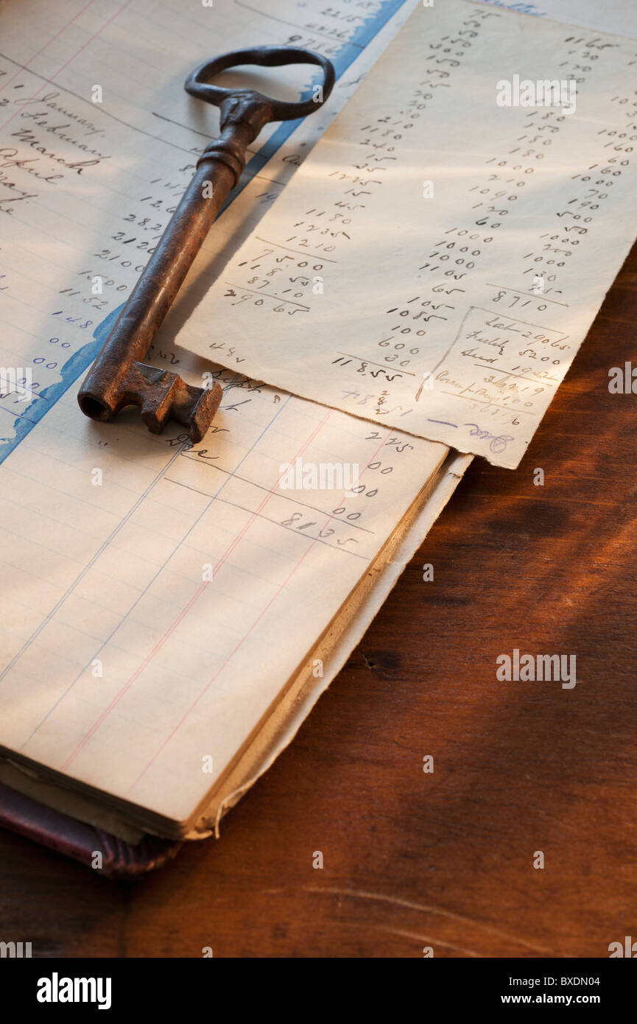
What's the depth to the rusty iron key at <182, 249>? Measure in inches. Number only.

14.8

